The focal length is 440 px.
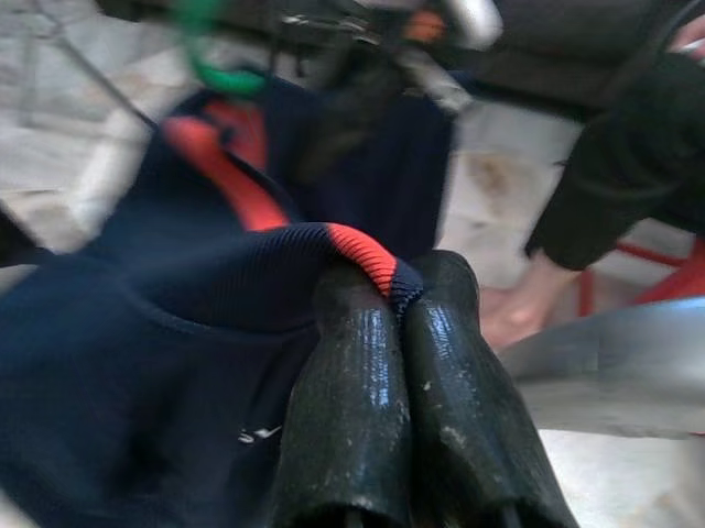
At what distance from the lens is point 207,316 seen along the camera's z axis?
11.7cm

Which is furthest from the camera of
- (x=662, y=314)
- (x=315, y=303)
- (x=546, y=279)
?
(x=546, y=279)

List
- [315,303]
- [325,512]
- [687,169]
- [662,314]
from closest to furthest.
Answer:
[325,512], [315,303], [662,314], [687,169]

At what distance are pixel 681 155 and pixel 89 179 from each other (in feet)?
3.693

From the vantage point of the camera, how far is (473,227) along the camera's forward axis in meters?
1.088

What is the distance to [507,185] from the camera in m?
1.172

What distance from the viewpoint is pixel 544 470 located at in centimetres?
5.7

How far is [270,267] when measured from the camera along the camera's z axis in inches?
3.80

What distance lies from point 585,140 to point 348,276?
65.1 centimetres

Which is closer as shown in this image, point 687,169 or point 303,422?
point 303,422

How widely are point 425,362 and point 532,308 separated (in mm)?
741

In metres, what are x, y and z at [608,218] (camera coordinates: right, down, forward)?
(0.352, -0.066, 0.619)

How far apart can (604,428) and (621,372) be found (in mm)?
68

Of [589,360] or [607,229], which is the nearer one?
[589,360]

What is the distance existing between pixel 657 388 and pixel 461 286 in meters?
0.292

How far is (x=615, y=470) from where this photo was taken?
2.644 ft

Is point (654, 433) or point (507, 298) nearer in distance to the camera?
point (654, 433)

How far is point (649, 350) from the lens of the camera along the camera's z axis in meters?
0.302

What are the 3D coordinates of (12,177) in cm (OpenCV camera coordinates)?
(-79.0, -20.0, 99.1)

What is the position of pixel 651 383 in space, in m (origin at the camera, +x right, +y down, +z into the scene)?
(0.197, 0.080, 0.296)

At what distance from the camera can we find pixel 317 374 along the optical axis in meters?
0.062

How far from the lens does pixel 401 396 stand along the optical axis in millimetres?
60

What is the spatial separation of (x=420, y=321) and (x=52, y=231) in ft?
3.578
